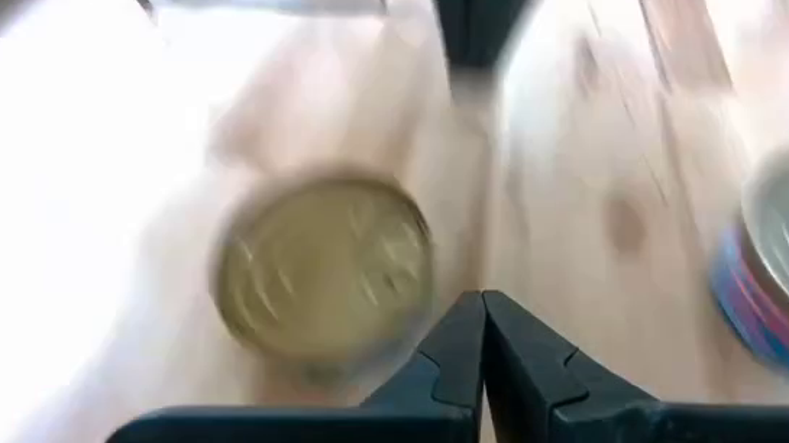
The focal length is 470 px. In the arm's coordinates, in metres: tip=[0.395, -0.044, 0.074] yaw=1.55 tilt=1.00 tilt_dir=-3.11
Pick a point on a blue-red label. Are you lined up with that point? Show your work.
Blue-red label: pixel (770, 311)
Going straight down, the gripper lands at: (488, 419)
Gap right in the image ≈ 0.099 m
Gap up in the image ≈ 0.025 m
Image right, in the arm's axes = (cos(yaw), sin(yaw)) = (cos(1.55), sin(1.55)) = (0.021, 1.000)
Image up, in the arm's axes = (-sin(yaw), cos(yaw)) = (-1.000, 0.021)
Move = gap right × image right + gap up × image up = 0.099 × (0.021, 1.000) + 0.025 × (-1.000, 0.021) = (-0.023, 0.100) m
New position = tip + move = (0.395, -0.044) + (-0.023, 0.100) = (0.372, 0.056) m
Length of the move = √((-0.023)² + 0.100²) = 0.103 m
Lined up (within 0.02 m)? 0.103 ≥ 0.02, so no
